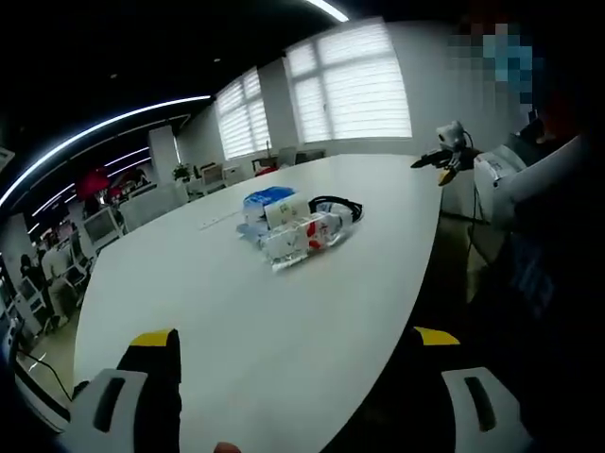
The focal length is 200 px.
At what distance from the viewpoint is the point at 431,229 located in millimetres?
343

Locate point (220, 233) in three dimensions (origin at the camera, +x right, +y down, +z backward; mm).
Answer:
(-209, -14, -500)

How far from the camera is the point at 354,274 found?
277 mm

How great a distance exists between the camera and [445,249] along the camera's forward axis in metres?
1.490

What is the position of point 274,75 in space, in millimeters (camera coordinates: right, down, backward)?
(-431, -2761, -2521)

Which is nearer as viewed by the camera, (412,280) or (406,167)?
(412,280)

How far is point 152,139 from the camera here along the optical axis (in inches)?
168.72

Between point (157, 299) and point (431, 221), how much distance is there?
573 mm

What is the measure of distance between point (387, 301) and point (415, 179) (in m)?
0.684

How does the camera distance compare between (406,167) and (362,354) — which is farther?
(406,167)

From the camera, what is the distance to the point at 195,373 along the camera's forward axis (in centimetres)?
16.0

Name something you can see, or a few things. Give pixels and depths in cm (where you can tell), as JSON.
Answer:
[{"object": "clear plastic bottle", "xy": [301, 241]}, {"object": "blue packet", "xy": [267, 198]}, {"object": "white table", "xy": [236, 321], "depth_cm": 22.9}, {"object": "pale round roll", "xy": [286, 210], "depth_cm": 39.2}, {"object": "coiled black cable", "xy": [337, 207]}]

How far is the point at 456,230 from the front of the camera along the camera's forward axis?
1.698m

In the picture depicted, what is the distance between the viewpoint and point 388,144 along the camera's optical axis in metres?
2.052

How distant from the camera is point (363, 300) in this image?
0.229m

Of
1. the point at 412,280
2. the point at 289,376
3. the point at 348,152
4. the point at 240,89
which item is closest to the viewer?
the point at 289,376

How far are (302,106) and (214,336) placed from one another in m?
3.196

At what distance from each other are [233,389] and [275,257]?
0.207m
